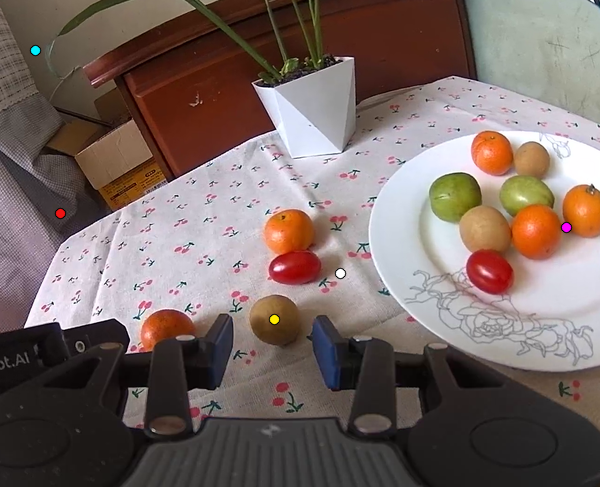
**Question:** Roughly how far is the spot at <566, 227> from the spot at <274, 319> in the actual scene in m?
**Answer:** 0.180 metres.

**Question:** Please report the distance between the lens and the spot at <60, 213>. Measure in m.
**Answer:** 0.451 metres.

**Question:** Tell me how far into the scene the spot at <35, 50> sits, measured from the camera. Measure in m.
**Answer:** 0.528 metres.

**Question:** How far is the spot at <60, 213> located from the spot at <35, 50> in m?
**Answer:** 0.459 metres.

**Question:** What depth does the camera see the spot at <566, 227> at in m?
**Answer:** 0.165 metres.

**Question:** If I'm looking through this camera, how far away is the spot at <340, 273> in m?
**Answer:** 0.206 metres.

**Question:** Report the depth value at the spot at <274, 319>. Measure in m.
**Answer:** 0.166 metres.

